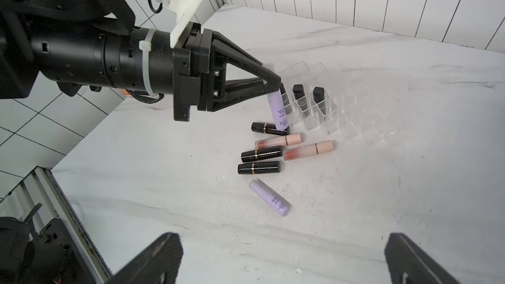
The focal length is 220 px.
The forward offset of the organizer at (346,114) from the gripper's fingertips along the tool axis is 335mm.
Compared with the fingertips, the organizer at (346,114) sits off to the side by 124mm right.
